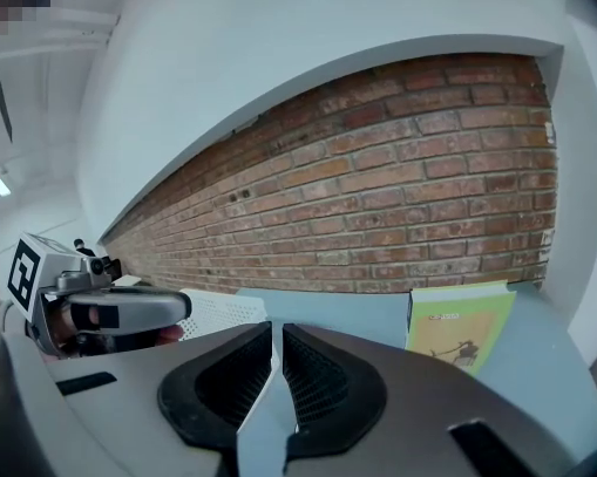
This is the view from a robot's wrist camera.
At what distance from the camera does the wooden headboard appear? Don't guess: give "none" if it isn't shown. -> none
Any basket in view? True or false? -> true
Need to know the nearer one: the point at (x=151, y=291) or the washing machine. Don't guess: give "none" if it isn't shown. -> none
Estimate the distance between the camera and the point at (x=113, y=261). -> 176.4 centimetres
how about the point at (x=366, y=216), is it farther than 120 centimetres from the camera
True or false? -> false
